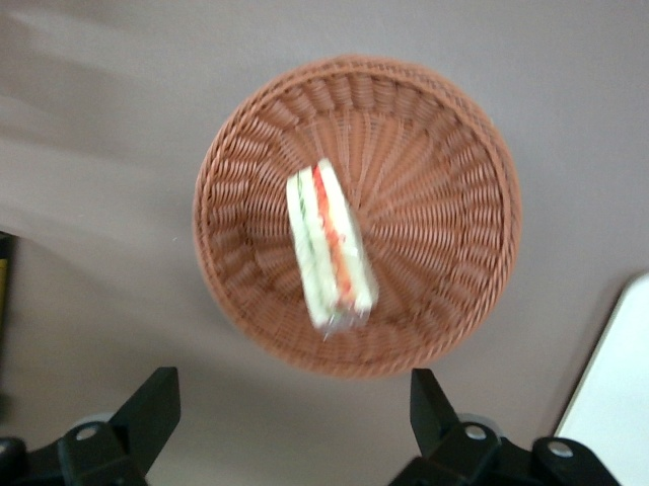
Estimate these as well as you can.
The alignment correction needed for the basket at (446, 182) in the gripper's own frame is 128mm right and 78mm up.
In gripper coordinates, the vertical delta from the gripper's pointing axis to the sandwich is 27mm up.
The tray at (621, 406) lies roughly 449mm from the fingertips.
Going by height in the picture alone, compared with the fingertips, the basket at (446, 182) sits higher.
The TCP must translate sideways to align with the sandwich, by 15mm right.
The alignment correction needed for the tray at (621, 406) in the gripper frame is 338mm right and 166mm down.
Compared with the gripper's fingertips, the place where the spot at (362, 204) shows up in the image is higher.
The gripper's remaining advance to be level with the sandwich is 157mm.
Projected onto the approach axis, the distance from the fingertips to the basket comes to 228mm.
